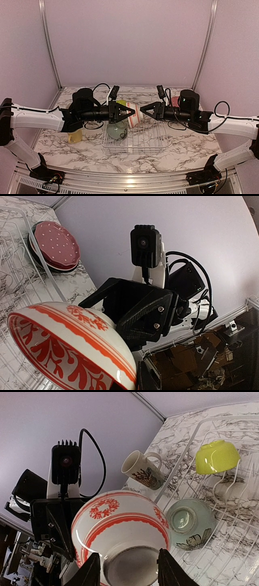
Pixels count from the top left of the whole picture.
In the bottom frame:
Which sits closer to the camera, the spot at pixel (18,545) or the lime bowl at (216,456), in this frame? the lime bowl at (216,456)
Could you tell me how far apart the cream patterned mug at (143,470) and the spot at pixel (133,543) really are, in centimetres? 36.7 centimetres
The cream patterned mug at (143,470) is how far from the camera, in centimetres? 44.2 centimetres
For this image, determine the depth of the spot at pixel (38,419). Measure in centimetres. 56.0 centimetres
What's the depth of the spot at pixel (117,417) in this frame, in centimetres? 71.7 centimetres
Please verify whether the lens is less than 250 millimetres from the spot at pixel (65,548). yes
